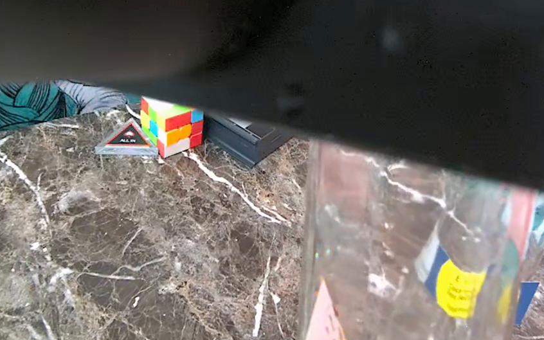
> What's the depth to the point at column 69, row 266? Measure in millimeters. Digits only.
408
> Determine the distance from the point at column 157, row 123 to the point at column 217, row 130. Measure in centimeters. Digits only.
7.8
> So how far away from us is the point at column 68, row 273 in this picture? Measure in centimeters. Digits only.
40.3
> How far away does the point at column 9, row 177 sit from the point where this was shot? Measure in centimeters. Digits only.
47.5
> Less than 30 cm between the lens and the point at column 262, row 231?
No
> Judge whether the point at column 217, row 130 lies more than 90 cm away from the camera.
No
